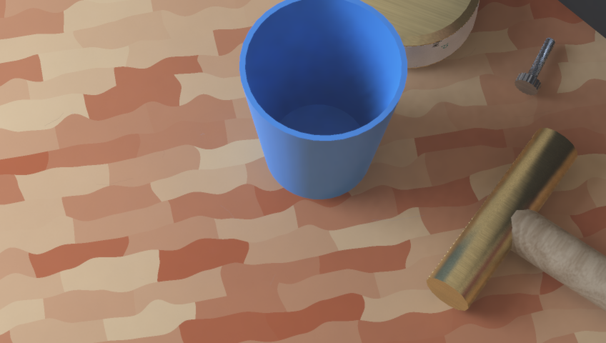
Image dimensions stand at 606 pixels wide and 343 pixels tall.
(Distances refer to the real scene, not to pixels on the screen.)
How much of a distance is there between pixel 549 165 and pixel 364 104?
0.11m

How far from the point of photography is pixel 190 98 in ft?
3.31

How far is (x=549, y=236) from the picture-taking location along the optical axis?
3.111 ft

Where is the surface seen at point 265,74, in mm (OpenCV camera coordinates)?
(-20, -52, 949)

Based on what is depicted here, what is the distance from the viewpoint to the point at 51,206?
978mm

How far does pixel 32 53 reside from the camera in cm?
101.8

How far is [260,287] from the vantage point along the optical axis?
96.0 centimetres

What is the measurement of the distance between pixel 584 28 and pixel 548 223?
0.14 metres

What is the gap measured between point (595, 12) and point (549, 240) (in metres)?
0.15

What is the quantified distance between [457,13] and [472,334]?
181 mm

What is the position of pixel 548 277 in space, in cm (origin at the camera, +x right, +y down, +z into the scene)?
(13.4, 5.8, 96.6)

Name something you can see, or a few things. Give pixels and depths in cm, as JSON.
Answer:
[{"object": "hammer", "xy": [522, 231], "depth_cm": 95.1}]

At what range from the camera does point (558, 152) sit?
969 mm

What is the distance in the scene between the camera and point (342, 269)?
0.96 meters

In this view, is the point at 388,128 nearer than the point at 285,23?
No

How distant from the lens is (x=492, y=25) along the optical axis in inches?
40.61

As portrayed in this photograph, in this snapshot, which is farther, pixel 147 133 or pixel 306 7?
pixel 147 133
